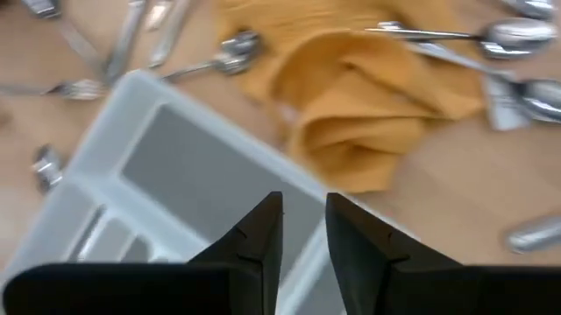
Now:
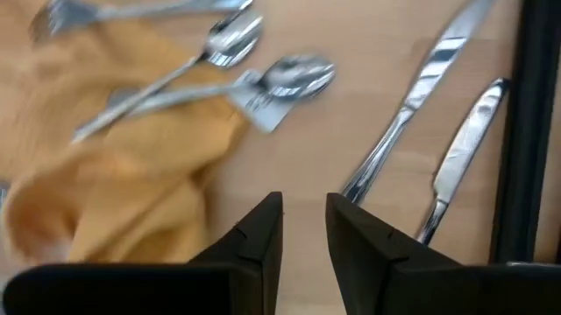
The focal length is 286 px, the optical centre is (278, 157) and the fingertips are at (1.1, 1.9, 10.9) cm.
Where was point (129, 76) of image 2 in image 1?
[412, 11]
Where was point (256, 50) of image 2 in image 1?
[526, 60]
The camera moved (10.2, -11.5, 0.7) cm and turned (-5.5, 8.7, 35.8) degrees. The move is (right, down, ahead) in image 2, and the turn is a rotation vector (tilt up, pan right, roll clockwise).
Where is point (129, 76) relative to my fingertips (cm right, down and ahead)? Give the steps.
In image 1: (412, 11)
Lens distortion: small
With the camera's turn undone = (412, 11) rotated by (5.5, -8.7, -35.8) degrees = (252, -59)
Shift in y = -59 - 76 = -135 px
Pixels from centre = -59 - 157 = -216 px
Depth = (focal length * move down - pixels from centre * move ahead) / shift = (286 * (-11.5) - (-216) * 0.7) / (-135) = (-3289 - (-151.2)) / (-135) = -3137.8 / (-135) = 23.2 cm
Right of the camera ≈ -12.2 cm
Down from the camera ≈ -6.7 cm
Offset = (right, down, depth) - fingertips = (-12.2, -6.7, 23.2) - (1.1, 1.9, 10.9) = (-13.3, -8.6, 12.3) cm
Would the fingertips close on that exact spot? no
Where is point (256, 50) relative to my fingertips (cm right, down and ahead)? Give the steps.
In image 1: (526, 60)
Lens distortion: small
With the camera's turn undone = (526, 60) rotated by (5.5, -8.7, -35.8) degrees = (369, -72)
Shift in y = -72 - 50 = -122 px
Pixels from centre = -72 - 157 = -229 px
Depth = (focal length * move down - pixels from centre * move ahead) / shift = (286 * (-11.5) - (-229) * 0.7) / (-122) = (-3289 - (-160.3)) / (-122) = -3128.7 / (-122) = 25.6 cm
Right of the camera = (x - centre x) * depth / focal length = (256 - 278) * 25.6 / 286 = -2.0 cm
Down from the camera = (y - centre y) * depth / focal length = (50 - 157) * 25.6 / 286 = -9.6 cm
Offset = (right, down, depth) - fingertips = (-2.0, -9.6, 25.6) - (1.1, 1.9, 10.9) = (-3.1, -11.5, 14.7) cm
Would the fingertips close on that exact spot? no
